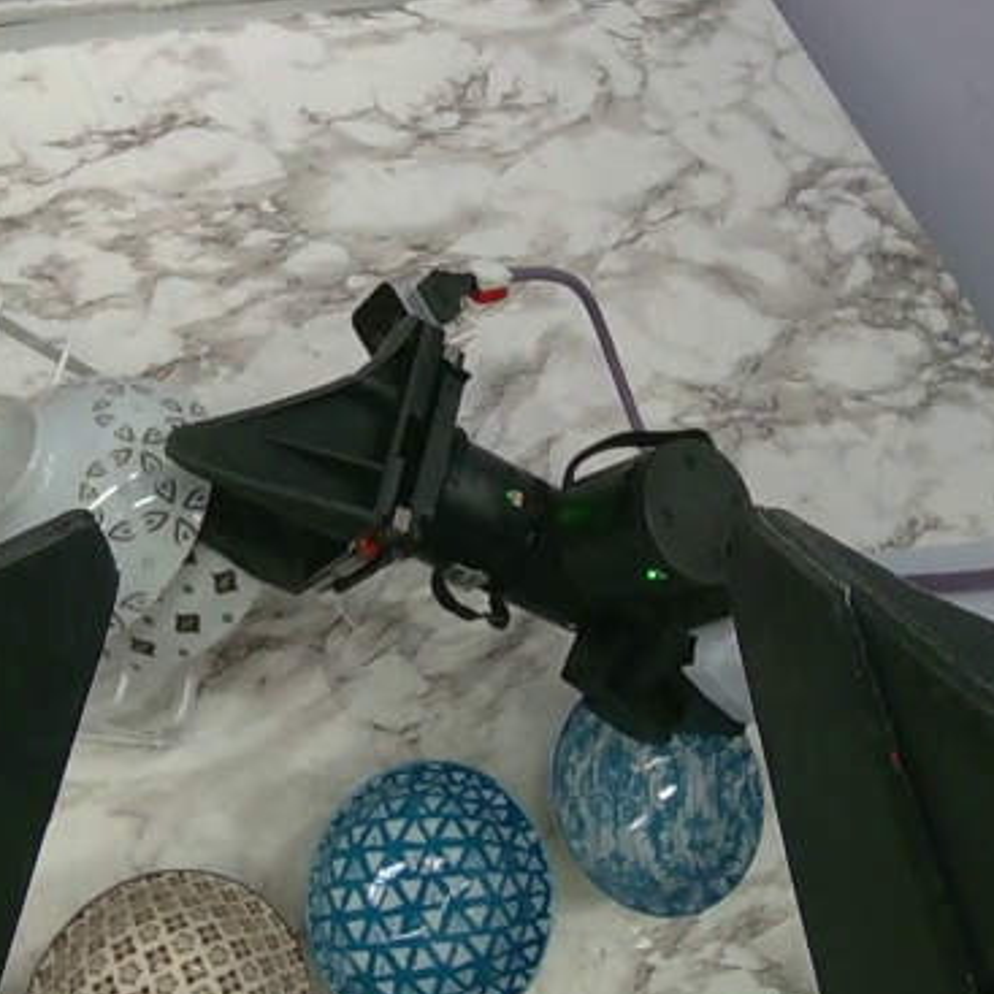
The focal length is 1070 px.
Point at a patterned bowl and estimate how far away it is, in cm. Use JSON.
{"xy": [434, 865], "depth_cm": 45.8}
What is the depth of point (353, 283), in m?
0.662
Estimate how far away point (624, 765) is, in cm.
53.0
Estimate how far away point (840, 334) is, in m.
0.782
